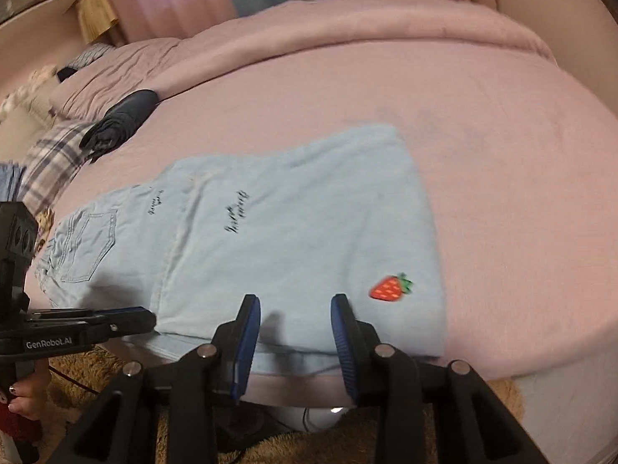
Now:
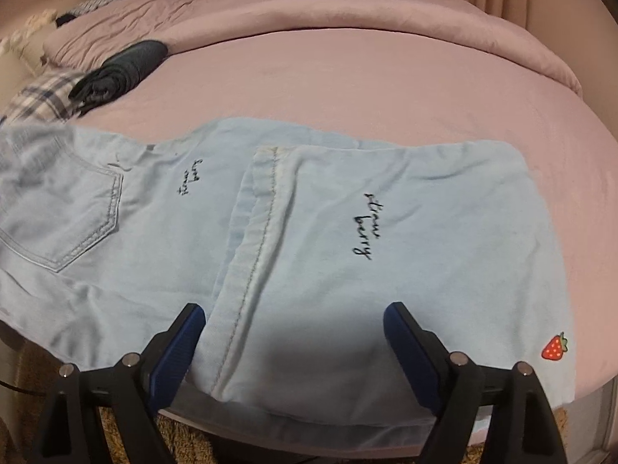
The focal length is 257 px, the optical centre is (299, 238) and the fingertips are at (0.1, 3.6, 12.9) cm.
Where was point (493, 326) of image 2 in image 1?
[324, 273]
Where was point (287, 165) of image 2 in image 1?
[197, 186]
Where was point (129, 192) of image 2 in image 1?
[121, 218]
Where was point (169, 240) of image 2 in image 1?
[141, 243]
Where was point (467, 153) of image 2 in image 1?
[334, 138]
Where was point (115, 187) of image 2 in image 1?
[112, 217]
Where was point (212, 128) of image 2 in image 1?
[171, 168]
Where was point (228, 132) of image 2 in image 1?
[179, 169]
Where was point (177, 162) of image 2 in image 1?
[149, 193]
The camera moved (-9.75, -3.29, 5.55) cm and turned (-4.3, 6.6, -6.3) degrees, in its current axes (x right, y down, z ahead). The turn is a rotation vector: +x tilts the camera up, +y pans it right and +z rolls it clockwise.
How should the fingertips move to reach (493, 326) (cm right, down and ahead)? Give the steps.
In image 1: (324, 273)
Lens distortion: too large to triangulate
Depth ≈ 9.8 cm
Right of the camera ≈ 10.0 cm
Down from the camera ≈ 4.5 cm
Offset = (right, down, depth) - fingertips = (10.0, 4.5, 9.8) - (0.1, 3.6, 12.9) = (9.9, 0.9, -3.1) cm
If I closed now, would that point be between the fingertips? no
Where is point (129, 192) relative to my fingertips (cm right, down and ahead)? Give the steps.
In image 1: (121, 218)
Lens distortion: too large to triangulate
Depth ≈ 16.3 cm
Right of the camera ≈ -13.0 cm
Down from the camera ≈ -3.5 cm
Offset = (right, down, depth) - fingertips = (-13.0, -3.5, 16.3) - (0.1, 3.6, 12.9) = (-13.1, -7.1, 3.4) cm
If I closed now, would that point be between the fingertips? no
